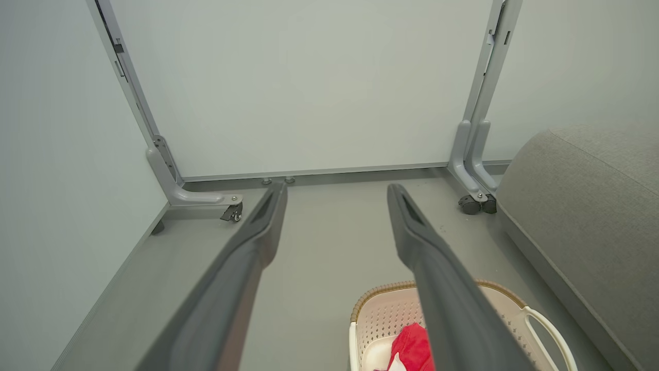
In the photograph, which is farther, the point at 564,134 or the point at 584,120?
the point at 584,120

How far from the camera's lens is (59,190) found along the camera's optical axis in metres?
0.43

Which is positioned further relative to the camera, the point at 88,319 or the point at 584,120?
the point at 584,120

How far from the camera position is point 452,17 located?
25.86 inches

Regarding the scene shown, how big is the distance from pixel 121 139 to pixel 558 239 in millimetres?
966

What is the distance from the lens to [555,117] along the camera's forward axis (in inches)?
33.04

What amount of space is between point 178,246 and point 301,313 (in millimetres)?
419

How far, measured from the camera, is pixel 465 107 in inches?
31.52

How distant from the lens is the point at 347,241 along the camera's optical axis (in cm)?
72.4

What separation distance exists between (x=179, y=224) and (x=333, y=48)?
27.63 inches

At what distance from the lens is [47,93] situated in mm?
403

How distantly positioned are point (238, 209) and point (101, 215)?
0.33 meters

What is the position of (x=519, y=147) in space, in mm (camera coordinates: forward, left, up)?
(896, -685, 109)

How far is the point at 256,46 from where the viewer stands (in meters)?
0.66

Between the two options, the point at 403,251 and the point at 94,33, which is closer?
the point at 403,251

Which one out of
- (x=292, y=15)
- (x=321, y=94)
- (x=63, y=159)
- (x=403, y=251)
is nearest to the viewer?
(x=403, y=251)

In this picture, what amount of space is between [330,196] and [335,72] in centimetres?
40.1

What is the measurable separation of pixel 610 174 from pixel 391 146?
1.743ft

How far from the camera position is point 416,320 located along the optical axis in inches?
19.13

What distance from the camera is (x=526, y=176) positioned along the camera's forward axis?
57.6cm

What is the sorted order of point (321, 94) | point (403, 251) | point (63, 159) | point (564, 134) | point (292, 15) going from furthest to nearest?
1. point (321, 94)
2. point (292, 15)
3. point (564, 134)
4. point (63, 159)
5. point (403, 251)

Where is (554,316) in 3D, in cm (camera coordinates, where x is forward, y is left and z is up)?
(53.2, -49.6, -30.6)

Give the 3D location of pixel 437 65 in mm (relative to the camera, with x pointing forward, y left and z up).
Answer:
(722, -313, 322)
